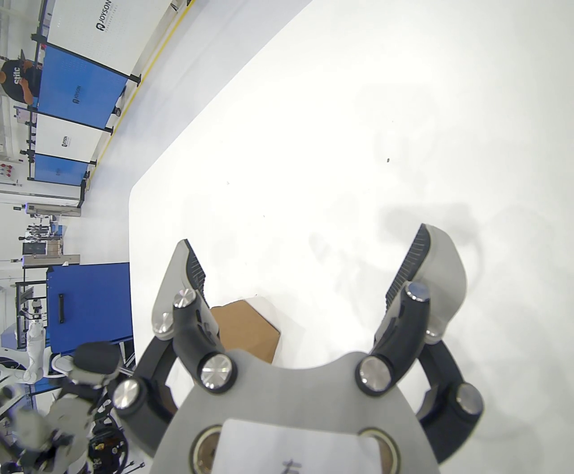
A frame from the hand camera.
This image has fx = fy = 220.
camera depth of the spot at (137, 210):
616 mm
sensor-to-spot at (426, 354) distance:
83 mm
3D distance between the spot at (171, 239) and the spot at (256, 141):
310 mm
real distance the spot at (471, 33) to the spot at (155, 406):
307 mm
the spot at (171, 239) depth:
472 mm
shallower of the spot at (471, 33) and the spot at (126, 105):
the spot at (471, 33)
